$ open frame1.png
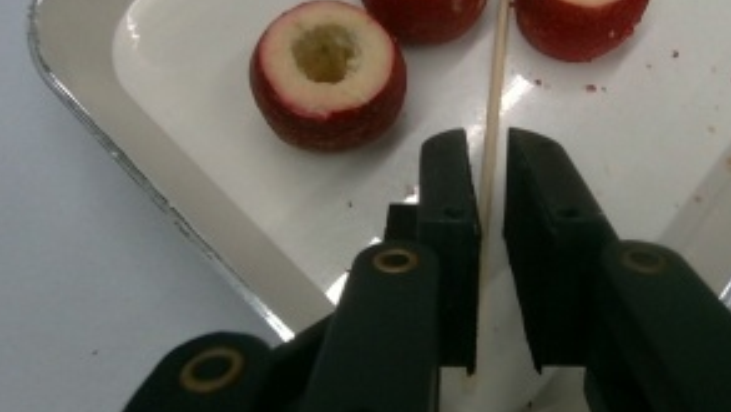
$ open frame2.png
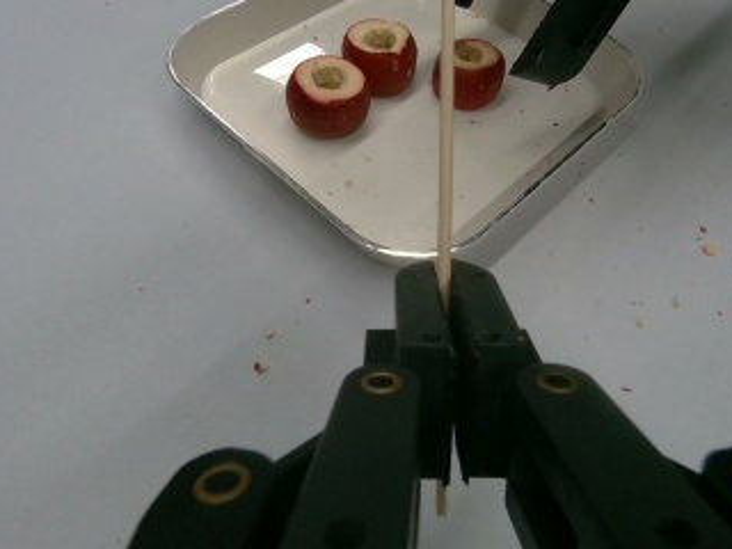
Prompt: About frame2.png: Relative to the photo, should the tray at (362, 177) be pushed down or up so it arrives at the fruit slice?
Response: up

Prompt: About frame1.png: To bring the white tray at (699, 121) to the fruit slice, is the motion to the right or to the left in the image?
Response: left

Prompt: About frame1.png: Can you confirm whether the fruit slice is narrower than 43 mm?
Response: yes

